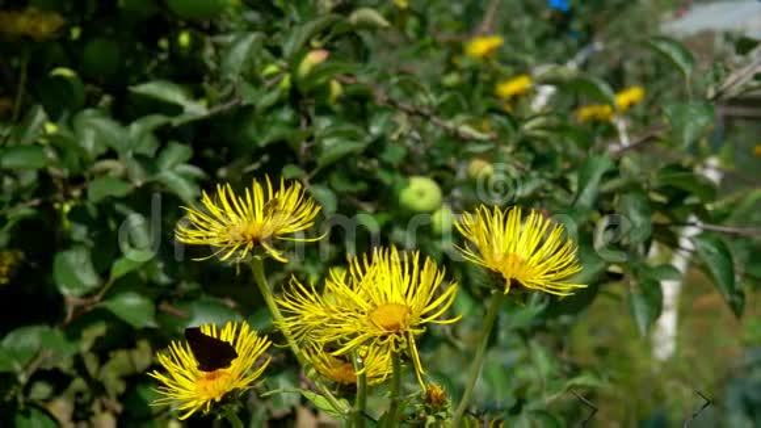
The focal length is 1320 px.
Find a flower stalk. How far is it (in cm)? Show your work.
Position in the image: (284, 327)
Endpoints: (251, 263), (339, 412)
Apparent size = sqrt((339 - 251)^2 + (412 - 263)^2) = 173 px
Actual size: about 11.2 cm
Distance = focal length * actual size / apparent size = 1320 * 11.2 / 173 = 85.5 cm
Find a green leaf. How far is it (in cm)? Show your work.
Position in the image: (720, 269)
Endpoints: (703, 234), (741, 314)
Apparent size = sqrt((741 - 703)^2 + (314 - 234)^2) = 89 px
Actual size: about 8.9 cm
Distance = focal length * actual size / apparent size = 1320 * 8.9 / 89 = 132.0 cm
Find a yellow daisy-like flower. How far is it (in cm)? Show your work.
Position in the image: (371, 305)
Endpoints: (285, 318), (455, 292)
Apparent size = sqrt((455 - 285)^2 + (318 - 292)^2) = 172 px
Actual size: about 10.7 cm
Distance = focal length * actual size / apparent size = 1320 * 10.7 / 172 = 82.1 cm
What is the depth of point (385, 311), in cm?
80.5
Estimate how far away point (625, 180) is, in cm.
133.9
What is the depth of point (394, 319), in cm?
80.0
